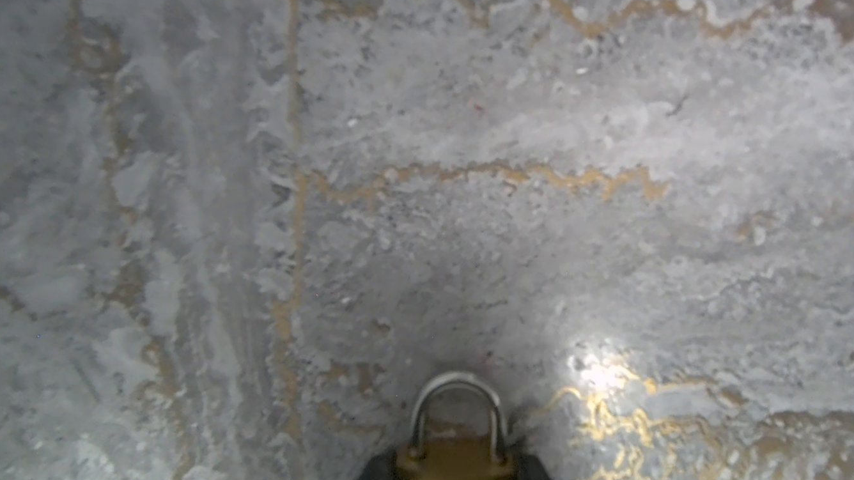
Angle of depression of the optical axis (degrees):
80
